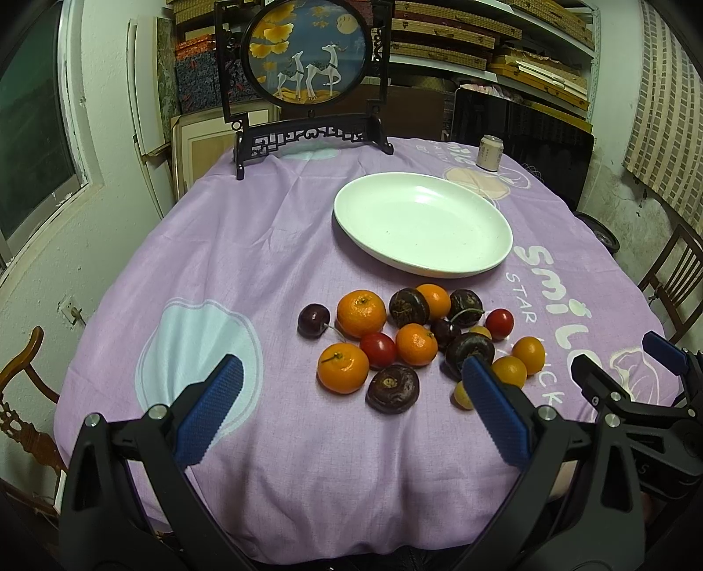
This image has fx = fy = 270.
> How much more distant than the point at column 567, row 382 is the point at column 252, row 98? (in cm)
about 90.2 cm
> How much larger is the depth of the small can at column 489, row 152 than that of the point at column 415, row 395? (in cm)
about 38.9 cm
> how far away is the black-framed round deer screen at column 307, row 74 from the small can at column 489, row 152
(in cm)
about 48.4 cm
> How much deeper does the black-framed round deer screen at column 307, row 74 sit in the image than the point at column 504, row 271? (in cm)
about 15.2 cm
> Compare the depth of the point at column 366, row 239 and the point at column 300, row 168. Which is farther?
the point at column 300, row 168
> Give me the depth of the point at column 564, row 235. (in cm)
about 39.3 cm
